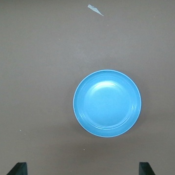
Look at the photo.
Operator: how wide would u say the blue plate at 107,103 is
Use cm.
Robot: 19.7 cm
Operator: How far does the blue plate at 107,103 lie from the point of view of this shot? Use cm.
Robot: 56.5 cm
